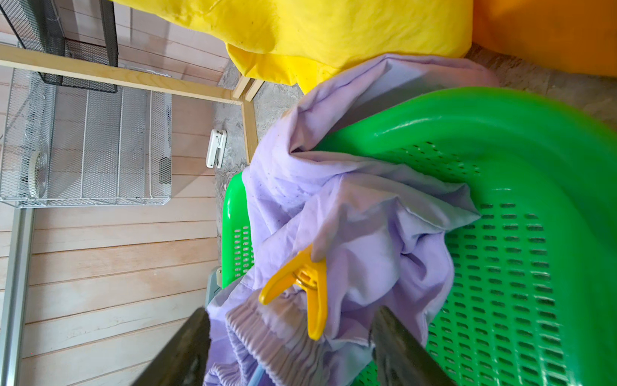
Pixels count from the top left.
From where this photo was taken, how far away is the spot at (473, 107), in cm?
10.5 centimeters
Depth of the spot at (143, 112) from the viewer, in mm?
632 millimeters
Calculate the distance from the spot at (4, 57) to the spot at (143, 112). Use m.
0.327 meters
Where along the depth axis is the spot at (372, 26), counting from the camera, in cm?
12.1 centimeters
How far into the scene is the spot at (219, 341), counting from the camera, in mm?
84 millimeters
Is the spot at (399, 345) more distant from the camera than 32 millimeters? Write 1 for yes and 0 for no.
1
